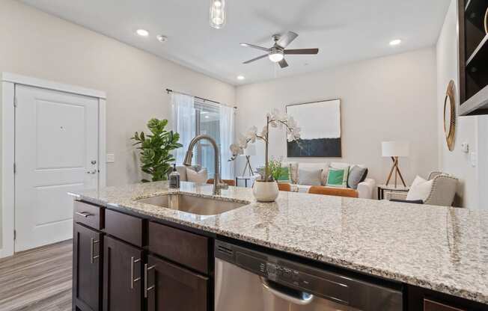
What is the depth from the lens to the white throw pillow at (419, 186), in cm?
257.6
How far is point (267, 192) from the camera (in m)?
1.370
